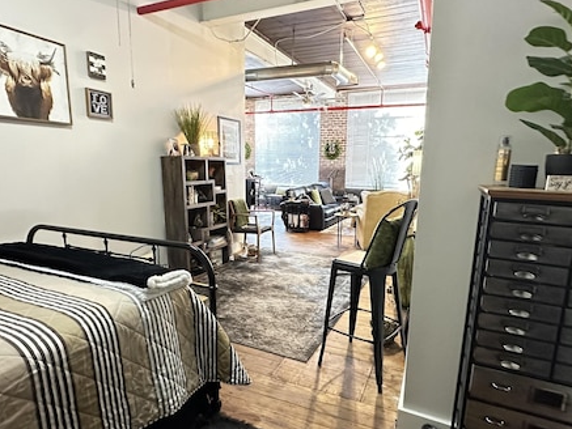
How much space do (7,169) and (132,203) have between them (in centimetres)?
104

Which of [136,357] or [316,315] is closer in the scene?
[136,357]

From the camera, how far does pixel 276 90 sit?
26.2 ft

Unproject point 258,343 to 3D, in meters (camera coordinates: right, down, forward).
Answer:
(-0.20, 0.94, 2.46)

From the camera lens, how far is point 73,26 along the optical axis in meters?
2.63

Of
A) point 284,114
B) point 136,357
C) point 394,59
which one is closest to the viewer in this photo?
point 136,357

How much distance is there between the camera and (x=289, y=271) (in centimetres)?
416

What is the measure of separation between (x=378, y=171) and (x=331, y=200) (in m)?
1.63

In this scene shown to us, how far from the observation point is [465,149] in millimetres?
1382

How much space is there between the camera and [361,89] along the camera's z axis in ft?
26.7

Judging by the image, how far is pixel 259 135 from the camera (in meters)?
9.88

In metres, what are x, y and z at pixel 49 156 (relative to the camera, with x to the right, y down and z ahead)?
(-1.73, -0.42, 2.51)

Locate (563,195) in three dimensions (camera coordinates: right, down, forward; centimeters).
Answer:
(82, -5, 99)

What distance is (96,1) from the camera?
2.78 metres

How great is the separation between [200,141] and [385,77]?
4.84m

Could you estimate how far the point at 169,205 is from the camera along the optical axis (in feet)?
11.7

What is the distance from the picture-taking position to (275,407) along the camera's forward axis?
1.80 meters

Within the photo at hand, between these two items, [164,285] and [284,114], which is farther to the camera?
[284,114]

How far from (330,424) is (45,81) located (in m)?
2.89

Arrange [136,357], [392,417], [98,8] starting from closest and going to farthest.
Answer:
[136,357] < [392,417] < [98,8]

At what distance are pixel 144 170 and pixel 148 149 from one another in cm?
21

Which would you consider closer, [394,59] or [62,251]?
[62,251]

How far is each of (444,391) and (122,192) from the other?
2.89 metres
